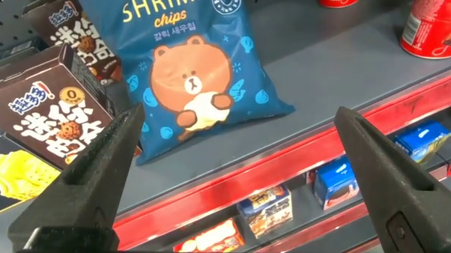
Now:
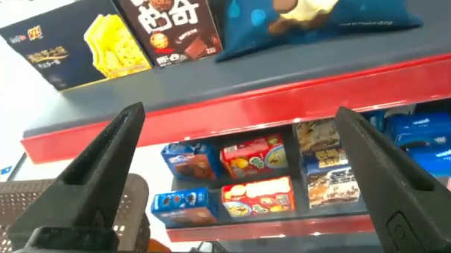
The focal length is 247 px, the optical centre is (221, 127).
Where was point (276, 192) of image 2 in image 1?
[223, 238]
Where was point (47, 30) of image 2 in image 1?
out of view
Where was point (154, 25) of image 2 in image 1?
[67, 150]
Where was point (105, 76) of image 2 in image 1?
[19, 200]
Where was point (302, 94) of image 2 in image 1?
[220, 187]
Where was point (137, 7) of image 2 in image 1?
[43, 141]
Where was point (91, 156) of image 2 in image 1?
on the gripper
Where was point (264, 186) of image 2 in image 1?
[212, 235]
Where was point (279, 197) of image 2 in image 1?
[227, 241]
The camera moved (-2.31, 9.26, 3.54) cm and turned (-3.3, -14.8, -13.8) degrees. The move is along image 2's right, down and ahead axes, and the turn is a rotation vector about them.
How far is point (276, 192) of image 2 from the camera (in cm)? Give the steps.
Match in image 1: (223, 238)
Lens distortion: small
Corrected for the turn = (223, 238) rotated by (3.3, 14.8, 13.8) degrees = (262, 229)
Disparity in y = 229 - 192 = 37 px
Pixels from centre = 229 - 127 = 102 px
Depth = (focal length × move down - pixels from centre × move ahead) / disparity = (247 × 9.26 - 102 × 3.54) / 37 = (2287.22 - 361.08) / 37 = 1926.14 / 37 = 52.1 cm
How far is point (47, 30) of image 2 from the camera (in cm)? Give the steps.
Match in image 1: out of view, so can't triangulate
Depth ≈ 29.9 cm
